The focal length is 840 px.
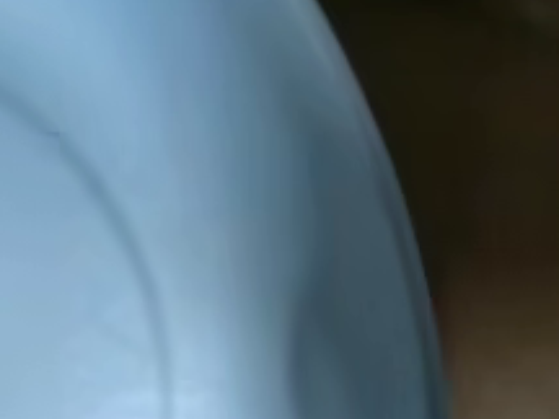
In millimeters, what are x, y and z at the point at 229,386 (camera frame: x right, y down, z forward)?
(-7, 27, 127)

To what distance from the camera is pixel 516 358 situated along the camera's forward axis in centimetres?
12.9

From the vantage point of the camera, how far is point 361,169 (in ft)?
0.289

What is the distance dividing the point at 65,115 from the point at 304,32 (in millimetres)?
57

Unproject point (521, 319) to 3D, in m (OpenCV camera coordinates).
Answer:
(0.039, 0.018, 0.129)

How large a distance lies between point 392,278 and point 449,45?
0.057m

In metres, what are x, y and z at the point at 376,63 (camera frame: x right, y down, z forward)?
(0.016, -0.023, 0.133)

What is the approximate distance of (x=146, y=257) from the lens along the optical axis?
0.132 meters

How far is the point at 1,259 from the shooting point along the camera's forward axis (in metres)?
0.139

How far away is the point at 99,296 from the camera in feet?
0.446

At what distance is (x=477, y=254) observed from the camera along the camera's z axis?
0.131 m

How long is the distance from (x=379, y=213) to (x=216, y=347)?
0.164 ft

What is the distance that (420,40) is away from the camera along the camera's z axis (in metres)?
0.132

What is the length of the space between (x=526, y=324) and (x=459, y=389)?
0.015m

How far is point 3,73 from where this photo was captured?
0.444 ft

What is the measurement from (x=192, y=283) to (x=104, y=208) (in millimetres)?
19

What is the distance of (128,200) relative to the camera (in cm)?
13.2

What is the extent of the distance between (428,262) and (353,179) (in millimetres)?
46
